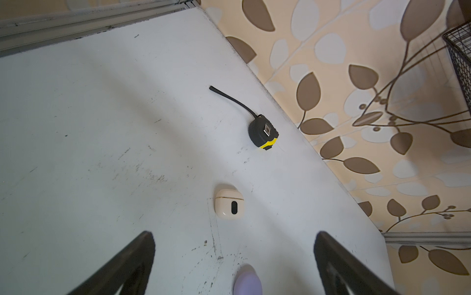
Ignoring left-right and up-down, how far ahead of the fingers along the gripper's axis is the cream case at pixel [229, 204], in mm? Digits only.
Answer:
137
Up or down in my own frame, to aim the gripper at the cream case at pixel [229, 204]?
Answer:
down
